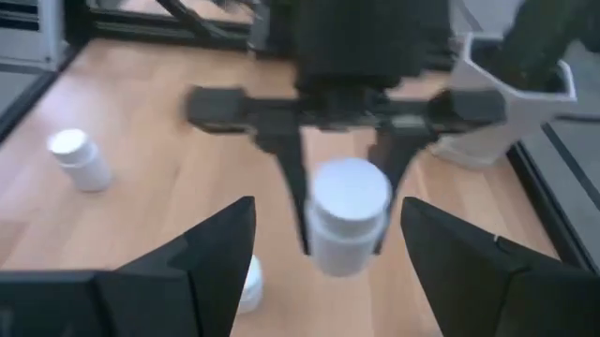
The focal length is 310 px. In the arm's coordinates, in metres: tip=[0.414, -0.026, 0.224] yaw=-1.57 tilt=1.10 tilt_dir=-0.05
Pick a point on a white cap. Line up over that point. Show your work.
White cap: pixel (351, 192)
Where the gripper would land: below the image
Gap right in the image ≈ 0.017 m
Gap up in the image ≈ 0.030 m
Image right, in the arm's axes = (cos(yaw), sin(yaw)) = (cos(-1.57), sin(-1.57)) = (0.001, -1.000)
Image up, in the arm's axes = (-sin(yaw), cos(yaw)) = (1.000, 0.001)
Move = gap right · image right + gap up · image up = 0.017 · (0.001, -1.000) + 0.030 · (1.000, 0.001) = (0.030, -0.017) m
New position = tip + move = (0.414, -0.026) + (0.030, -0.017) = (0.444, -0.043) m
Length of the move = √(0.030² + (-0.017)²) = 0.034 m
Lined up before moving (within 0.02 m)? 0.034 ≥ 0.02, so no
